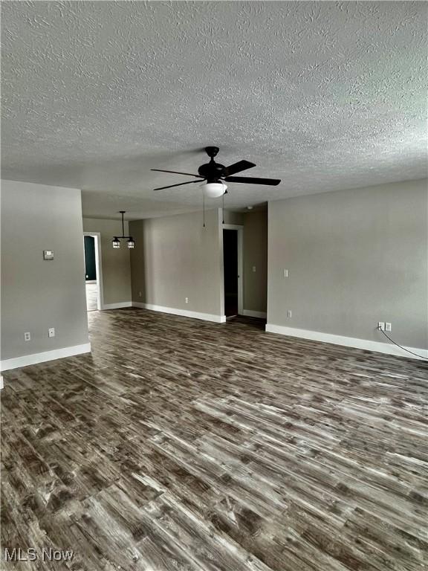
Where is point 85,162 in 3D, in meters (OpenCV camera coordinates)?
(-1.39, -1.32, 3.37)

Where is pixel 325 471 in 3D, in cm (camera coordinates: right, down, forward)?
(79, 130, 220)

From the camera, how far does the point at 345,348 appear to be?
5023 millimetres

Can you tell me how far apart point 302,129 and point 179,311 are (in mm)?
5964

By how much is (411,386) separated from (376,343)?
1.33 m

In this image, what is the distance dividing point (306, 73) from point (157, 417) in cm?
290

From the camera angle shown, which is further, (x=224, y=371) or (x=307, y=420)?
(x=224, y=371)

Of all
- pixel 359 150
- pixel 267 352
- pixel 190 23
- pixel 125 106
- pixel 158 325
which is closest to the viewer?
pixel 190 23

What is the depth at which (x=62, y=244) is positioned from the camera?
471 centimetres

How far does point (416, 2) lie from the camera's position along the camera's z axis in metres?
1.31

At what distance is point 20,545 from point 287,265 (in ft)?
16.8

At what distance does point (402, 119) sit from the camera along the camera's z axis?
7.93ft

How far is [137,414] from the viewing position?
299 centimetres

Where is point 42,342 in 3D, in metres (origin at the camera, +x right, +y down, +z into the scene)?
(-2.51, 0.83, 4.59)

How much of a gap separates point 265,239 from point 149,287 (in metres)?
3.57

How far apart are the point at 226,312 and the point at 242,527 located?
6442 mm

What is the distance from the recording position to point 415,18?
1396mm

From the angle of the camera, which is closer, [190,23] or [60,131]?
[190,23]

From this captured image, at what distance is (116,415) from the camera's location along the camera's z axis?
9.73ft

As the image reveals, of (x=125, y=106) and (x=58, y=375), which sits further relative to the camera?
(x=58, y=375)

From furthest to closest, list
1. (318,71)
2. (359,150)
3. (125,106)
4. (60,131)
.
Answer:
(359,150)
(60,131)
(125,106)
(318,71)

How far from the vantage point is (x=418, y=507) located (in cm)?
188

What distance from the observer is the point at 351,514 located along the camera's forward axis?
183 cm
